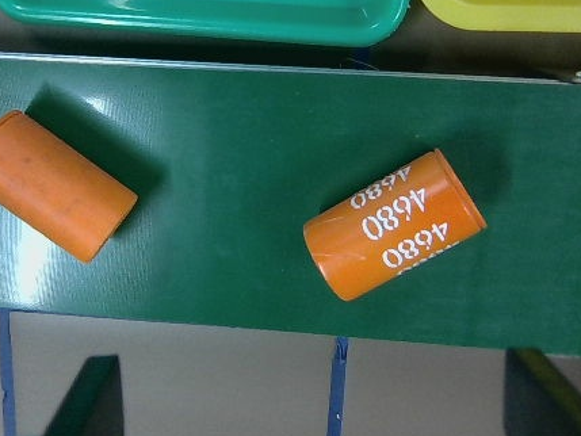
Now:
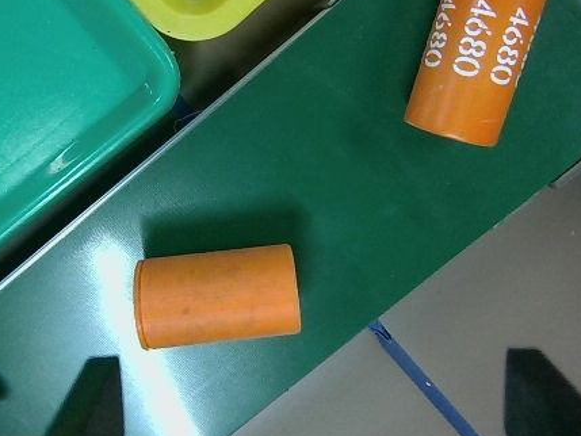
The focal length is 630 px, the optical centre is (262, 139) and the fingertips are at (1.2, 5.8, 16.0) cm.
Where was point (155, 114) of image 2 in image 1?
[345, 39]
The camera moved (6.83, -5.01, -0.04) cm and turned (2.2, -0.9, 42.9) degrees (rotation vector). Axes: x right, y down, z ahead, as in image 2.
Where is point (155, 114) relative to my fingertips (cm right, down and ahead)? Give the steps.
In image 1: (345, 39)
Lens distortion: small
With the camera's turn undone = (345, 39) rotated by (-2.2, 0.9, -42.9) degrees = (272, 28)
Parallax in x = 272 - 155 = 117 px
Pixels from centre = 272 - 262 = 10 px
Depth = (focal length * move right - pixels from centre * move ahead) / parallax = (630 * 6.83 - 10 * (-0.04)) / 117 = (4302.9 - (-0.4)) / 117 = 4303.3 / 117 = 36.8 cm
Right of the camera = (x - centre x) * depth / focal length = (155 - 262) * 36.8 / 630 = -6.3 cm
Down from the camera = (y - centre y) * depth / focal length = (114 - 139) * 36.8 / 630 = -1.5 cm
Offset = (right, down, depth) - fingertips = (-6.3, -1.5, 36.8) - (1.2, 5.8, 16.0) = (-7.5, -7.3, 20.8) cm
Is that point where the fingertips would close? no
